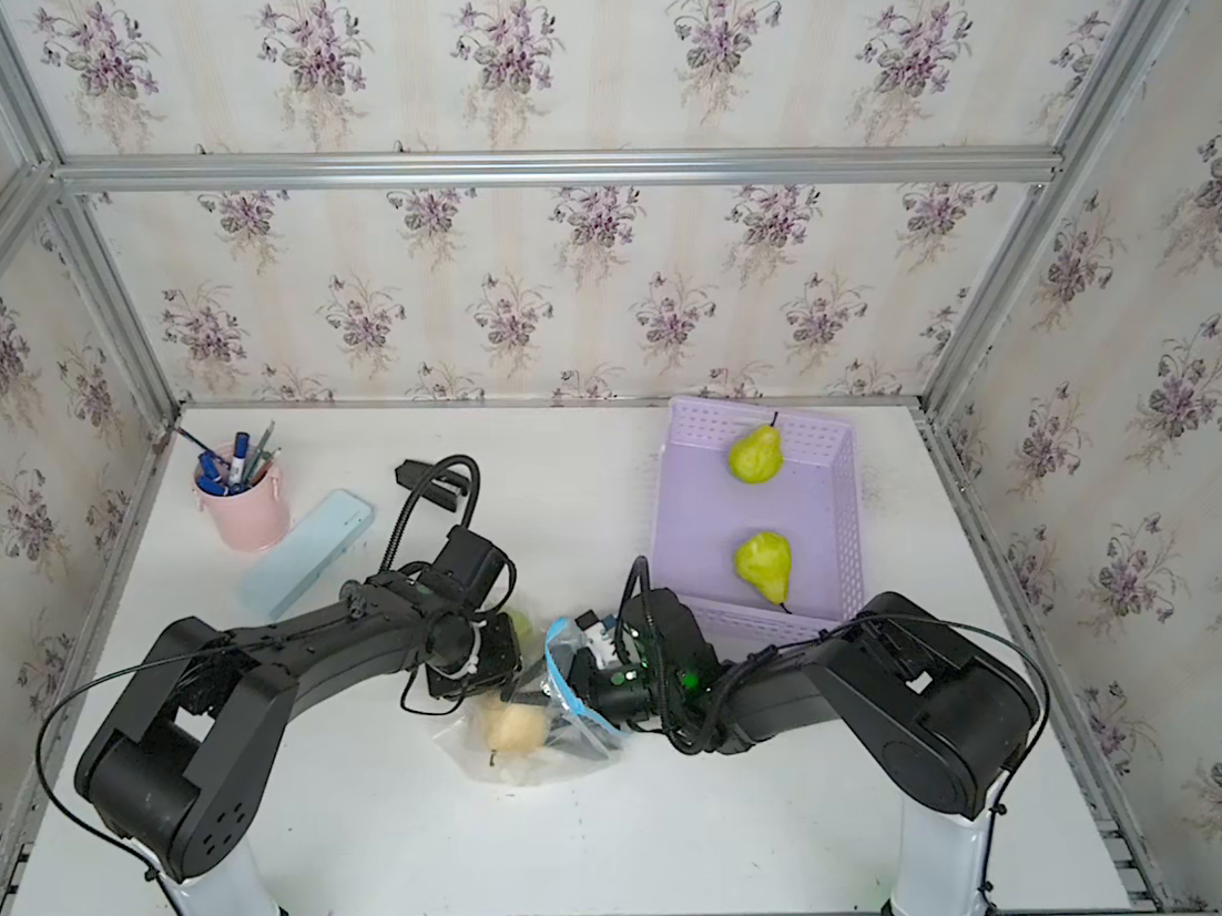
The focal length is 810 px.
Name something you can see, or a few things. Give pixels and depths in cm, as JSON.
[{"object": "blue pen", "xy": [242, 440], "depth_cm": 101.6}, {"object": "pink pen cup", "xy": [253, 517], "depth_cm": 105.7}]
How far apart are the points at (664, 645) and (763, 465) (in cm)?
42.4
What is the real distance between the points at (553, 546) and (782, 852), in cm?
45.2
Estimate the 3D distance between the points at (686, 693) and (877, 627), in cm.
23.5
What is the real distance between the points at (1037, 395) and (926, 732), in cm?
73.8
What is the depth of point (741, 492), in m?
1.118
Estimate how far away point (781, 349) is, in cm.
121.3
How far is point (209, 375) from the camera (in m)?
1.220
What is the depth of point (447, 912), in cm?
78.9
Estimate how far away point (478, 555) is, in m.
0.754
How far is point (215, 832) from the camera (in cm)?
46.7
